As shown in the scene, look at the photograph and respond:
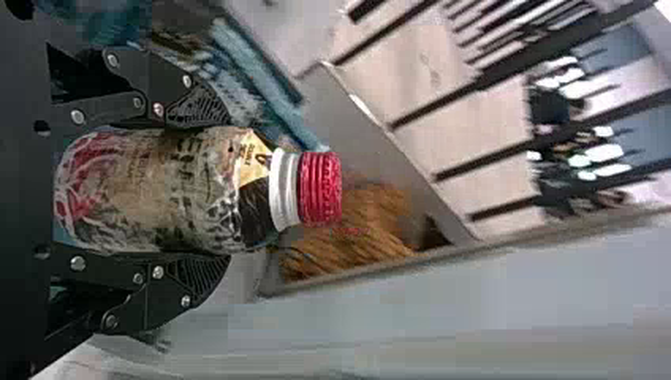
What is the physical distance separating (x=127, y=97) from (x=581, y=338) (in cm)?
20.7

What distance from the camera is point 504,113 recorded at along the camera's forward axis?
250.8cm

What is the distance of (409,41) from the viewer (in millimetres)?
1490

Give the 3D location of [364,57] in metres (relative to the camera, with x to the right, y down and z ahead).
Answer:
(0.075, -0.412, 1.082)

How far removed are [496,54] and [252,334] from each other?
288.2cm

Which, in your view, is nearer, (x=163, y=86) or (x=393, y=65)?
(x=163, y=86)

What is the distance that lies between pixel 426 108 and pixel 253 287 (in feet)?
2.486

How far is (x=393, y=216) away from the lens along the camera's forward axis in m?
1.139

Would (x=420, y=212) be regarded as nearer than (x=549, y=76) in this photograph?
Yes

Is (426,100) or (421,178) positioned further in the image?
(426,100)

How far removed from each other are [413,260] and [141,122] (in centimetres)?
75.8

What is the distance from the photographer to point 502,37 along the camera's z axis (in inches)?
107.27

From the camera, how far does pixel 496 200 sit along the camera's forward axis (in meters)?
1.671

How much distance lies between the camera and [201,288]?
15.5 centimetres

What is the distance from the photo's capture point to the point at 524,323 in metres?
0.160

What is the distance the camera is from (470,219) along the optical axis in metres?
1.304

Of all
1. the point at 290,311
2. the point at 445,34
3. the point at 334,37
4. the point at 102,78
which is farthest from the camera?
the point at 445,34

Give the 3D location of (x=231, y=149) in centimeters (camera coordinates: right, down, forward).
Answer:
(-4.8, -1.7, 15.1)

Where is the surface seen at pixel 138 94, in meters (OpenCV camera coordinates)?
(-0.071, -0.033, 0.120)

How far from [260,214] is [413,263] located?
713 millimetres

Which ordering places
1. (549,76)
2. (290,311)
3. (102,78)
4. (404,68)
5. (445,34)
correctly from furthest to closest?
1. (549,76)
2. (445,34)
3. (404,68)
4. (290,311)
5. (102,78)

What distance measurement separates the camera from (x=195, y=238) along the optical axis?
0.519 feet
